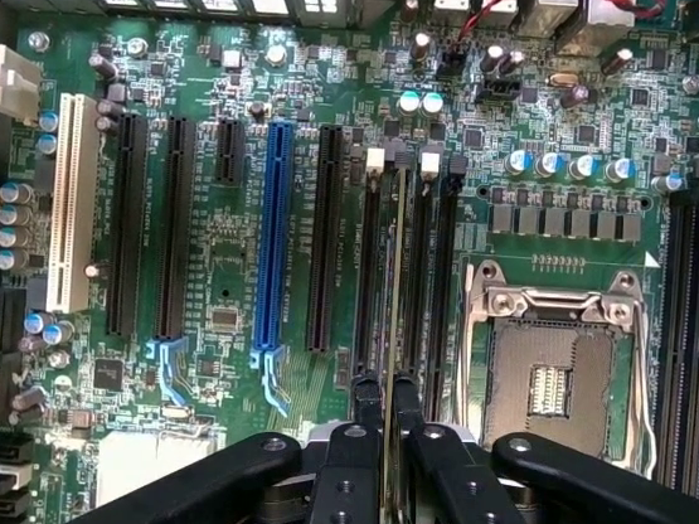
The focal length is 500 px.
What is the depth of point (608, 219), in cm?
19.4
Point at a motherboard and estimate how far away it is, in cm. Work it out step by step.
Location: (315, 209)
Edge pixels: (7, 274), (670, 245)
Size in the image = sqrt((670 - 7)^2 + (274 - 245)^2) = 664 px
True size: about 27.5 cm
Depth = focal length * true size / size in the image = 500 * 27.5 / 664 = 20.7 cm
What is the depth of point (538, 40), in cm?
20.1
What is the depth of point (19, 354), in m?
0.202
